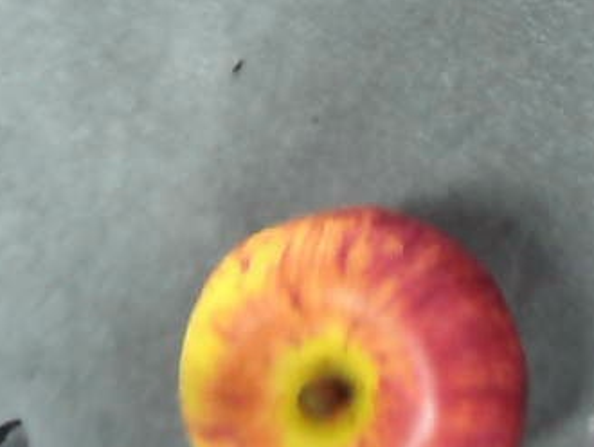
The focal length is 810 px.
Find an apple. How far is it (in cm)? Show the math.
Location: (353, 379)
Endpoints: (187, 427), (519, 344)
Span in the image = √((519 - 187)² + (427 - 344)²) = 342 px
Physical span ≈ 6.4 cm
Distance from the camera = focal length · physical span / span in the image = 810 · 6.4 / 342 = 15.2 cm
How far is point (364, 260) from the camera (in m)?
0.146
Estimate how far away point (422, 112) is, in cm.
21.0
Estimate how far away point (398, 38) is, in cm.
21.4
